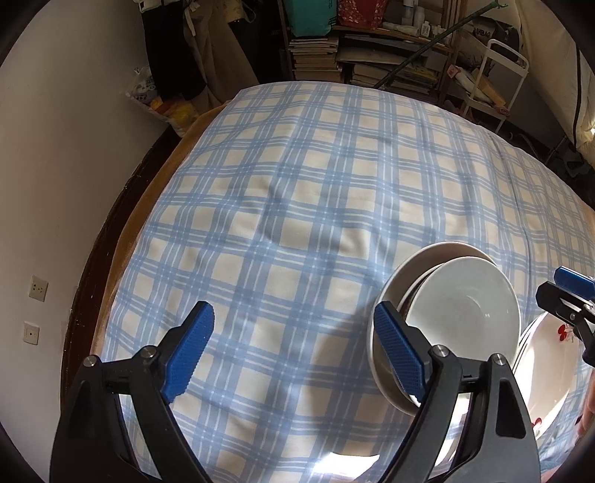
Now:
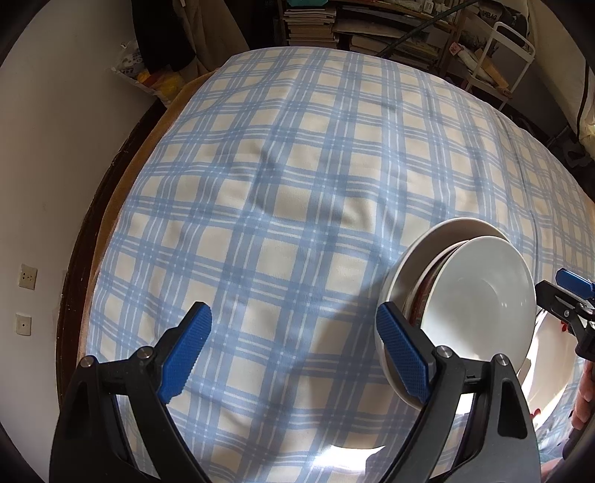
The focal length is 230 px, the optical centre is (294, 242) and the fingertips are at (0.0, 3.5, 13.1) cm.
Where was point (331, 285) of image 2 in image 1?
[330, 305]
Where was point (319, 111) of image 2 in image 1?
[320, 148]
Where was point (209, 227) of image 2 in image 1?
[222, 254]
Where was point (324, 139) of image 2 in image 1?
[325, 175]
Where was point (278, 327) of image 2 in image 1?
[282, 342]
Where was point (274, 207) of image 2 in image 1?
[280, 237]
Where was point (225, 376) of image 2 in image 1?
[234, 385]
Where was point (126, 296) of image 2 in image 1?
[144, 313]
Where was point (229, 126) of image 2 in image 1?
[240, 162]
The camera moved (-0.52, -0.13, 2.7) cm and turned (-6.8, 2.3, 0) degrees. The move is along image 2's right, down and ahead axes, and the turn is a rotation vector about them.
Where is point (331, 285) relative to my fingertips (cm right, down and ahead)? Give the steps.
Match in image 1: (330, 305)
Lens distortion: small
Without the rotation = (330, 305) rotated by (6.8, -2.3, 0) degrees = (320, 276)
Parallax in x = 320 - 331 = -11 px
Pixels from centre = 320 - 294 = 26 px
Depth = (focal length · move right - pixels from centre · move ahead) / parallax = (230 · (-0.52) - 26 · 2.7) / (-11) = (-119.6 - 70.2) / (-11) = -189.8 / (-11) = 17.3 cm
Right of the camera ≈ 2.9 cm
Down from the camera ≈ 3.4 cm
From the fingertips = (right, down, depth) - fingertips = (2.9, 3.4, 17.3) - (0.0, 3.5, 13.1) = (2.9, -0.1, 4.2) cm
If I closed now, would that point be between the fingertips? no
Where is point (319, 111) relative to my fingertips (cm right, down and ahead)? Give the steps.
Match in image 1: (320, 148)
Lens distortion: too large to triangulate
Depth by eye ≈ 22.8 cm
Right of the camera ≈ 2.8 cm
Down from the camera ≈ -14.7 cm
From the fingertips = (right, down, depth) - fingertips = (2.8, -14.7, 22.8) - (0.0, 3.5, 13.1) = (2.8, -18.2, 9.7) cm
If I closed now, would that point be between the fingertips? no
